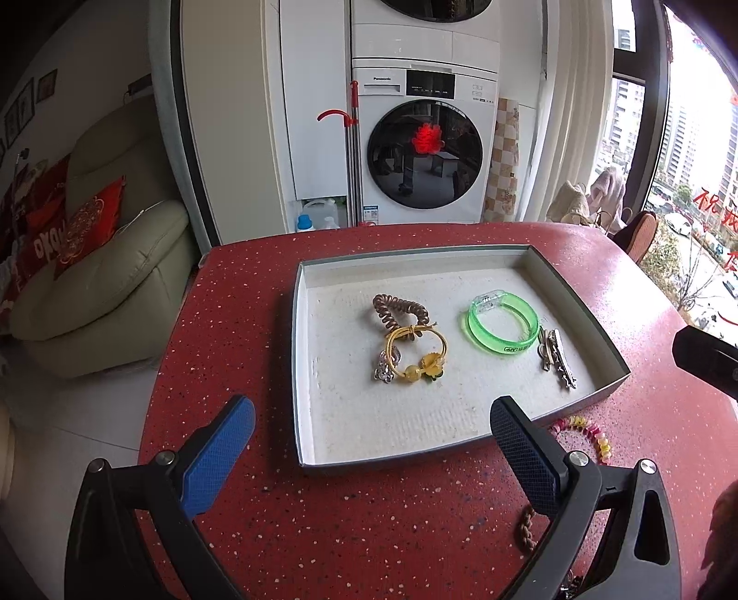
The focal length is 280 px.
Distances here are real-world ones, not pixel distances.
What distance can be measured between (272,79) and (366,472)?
1.062 m

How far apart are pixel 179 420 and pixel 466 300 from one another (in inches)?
12.34

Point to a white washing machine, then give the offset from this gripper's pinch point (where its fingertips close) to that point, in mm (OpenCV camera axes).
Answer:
[425,152], offset (220, -710, 894)

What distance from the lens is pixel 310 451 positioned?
7.25 inches

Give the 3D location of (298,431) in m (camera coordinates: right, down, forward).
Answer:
(-0.047, 0.075, 0.169)

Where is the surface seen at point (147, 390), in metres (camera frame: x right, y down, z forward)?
(-0.846, 0.281, 0.801)

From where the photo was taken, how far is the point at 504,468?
6.86 inches

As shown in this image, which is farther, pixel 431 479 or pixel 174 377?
pixel 174 377

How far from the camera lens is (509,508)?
0.496ft

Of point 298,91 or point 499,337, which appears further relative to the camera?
point 298,91

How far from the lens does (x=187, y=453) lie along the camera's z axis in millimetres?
65

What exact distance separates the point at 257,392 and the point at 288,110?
109.9cm

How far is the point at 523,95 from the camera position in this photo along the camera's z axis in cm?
94.0

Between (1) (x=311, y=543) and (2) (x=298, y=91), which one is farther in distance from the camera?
(2) (x=298, y=91)

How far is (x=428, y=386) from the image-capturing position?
0.226 metres

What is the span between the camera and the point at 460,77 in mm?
784

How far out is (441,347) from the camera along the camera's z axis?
0.828ft

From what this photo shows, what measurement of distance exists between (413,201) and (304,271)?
102.6 centimetres
